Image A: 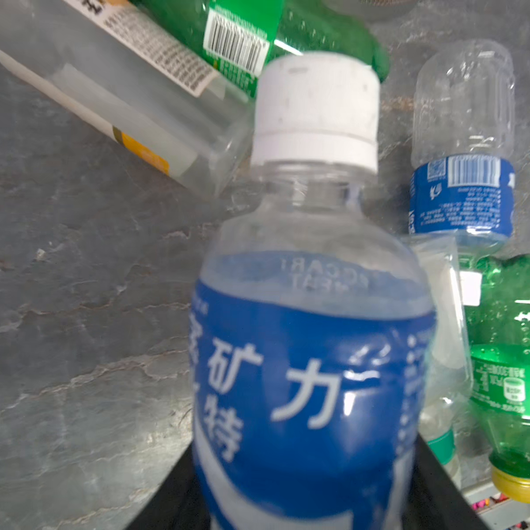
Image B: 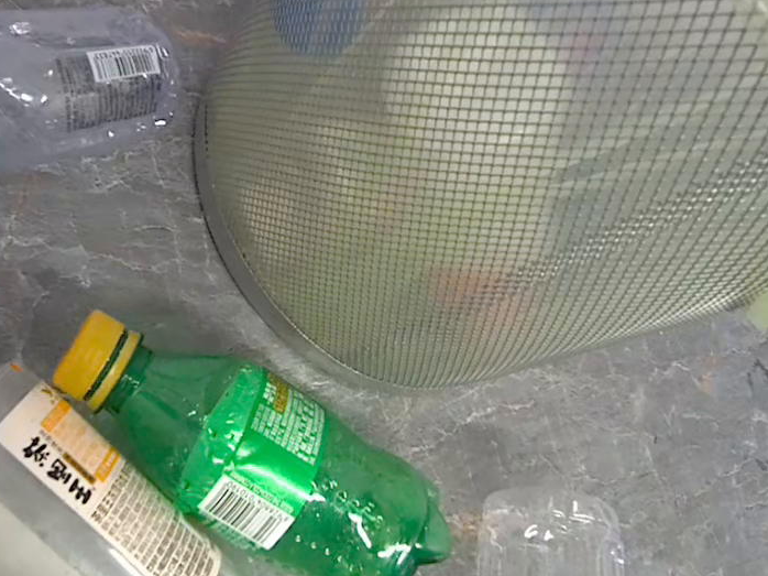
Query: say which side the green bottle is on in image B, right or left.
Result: left
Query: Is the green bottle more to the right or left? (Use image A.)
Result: right
